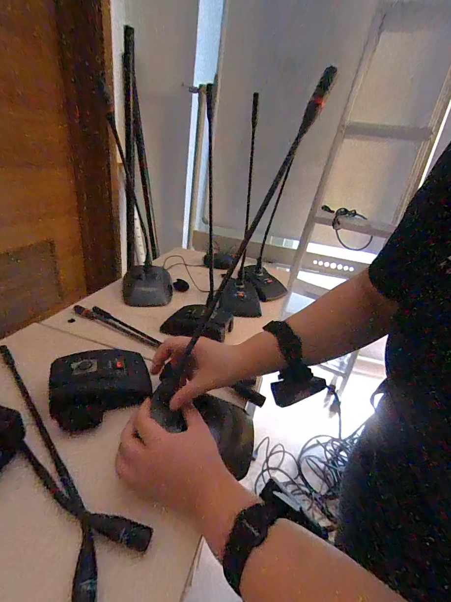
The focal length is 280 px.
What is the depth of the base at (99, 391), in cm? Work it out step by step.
Edges: (48, 391), (152, 391)
Real size ≈ 15.0 cm
Size in the image = 152 - 48 = 104 px
Distance from the camera = focal length * real size / size in the image = 280 * 15.0 / 104 = 40.4 cm
